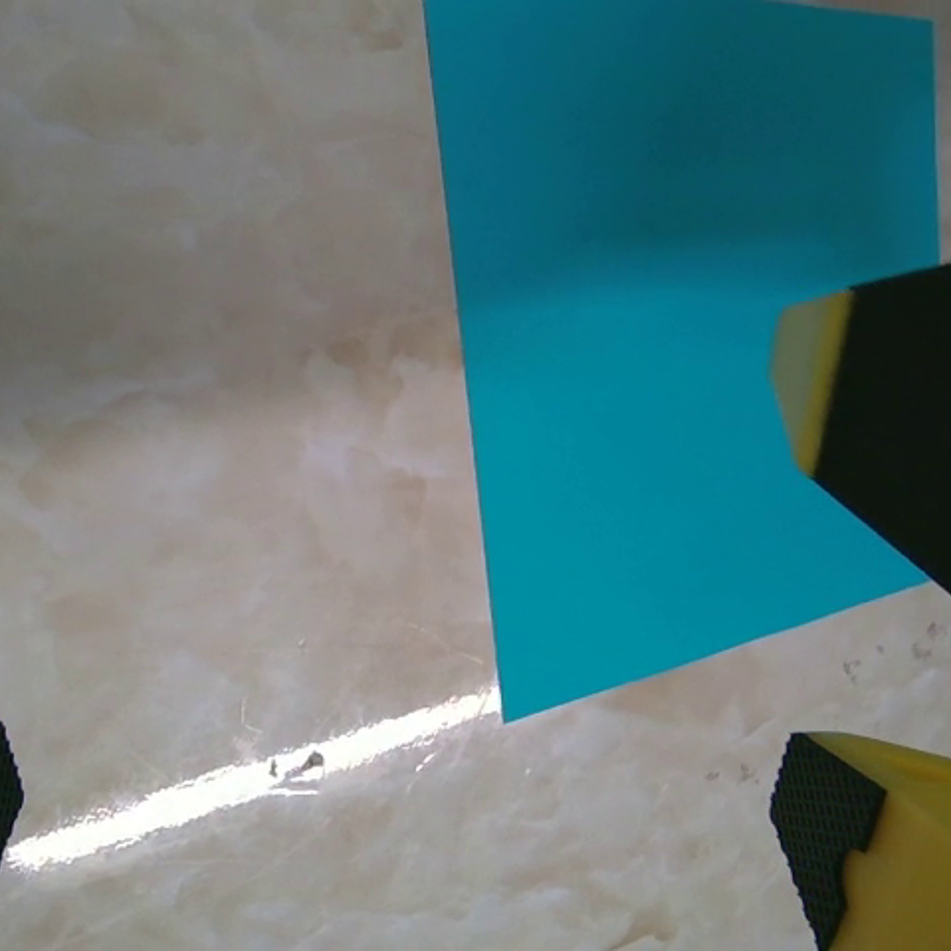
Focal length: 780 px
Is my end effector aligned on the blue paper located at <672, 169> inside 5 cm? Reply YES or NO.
NO
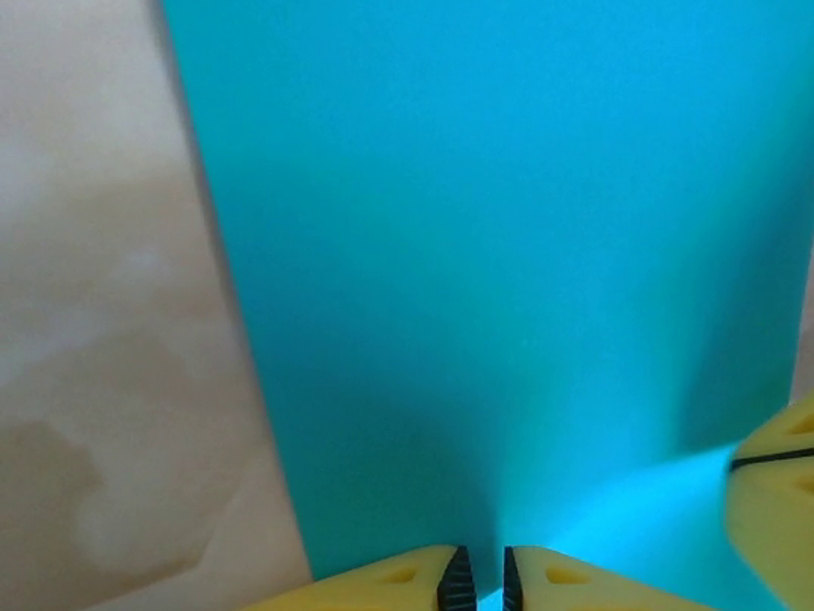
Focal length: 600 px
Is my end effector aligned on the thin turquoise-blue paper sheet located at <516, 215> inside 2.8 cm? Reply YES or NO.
NO
